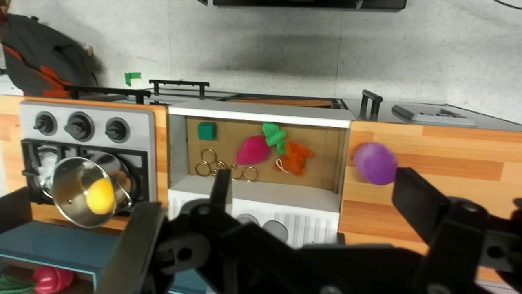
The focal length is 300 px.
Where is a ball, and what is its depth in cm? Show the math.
Position in the image: (375, 163)
Endpoints: (370, 183), (380, 143)
Apparent size = sqrt((380 - 370)**2 + (183 - 143)**2) = 41 px
Real size ~ 6.3 cm
Depth = focal length * real size / apparent size = 300 * 6.3 / 41 = 46.1 cm
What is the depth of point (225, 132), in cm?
63.3
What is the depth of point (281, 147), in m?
0.600
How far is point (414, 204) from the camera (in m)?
0.141
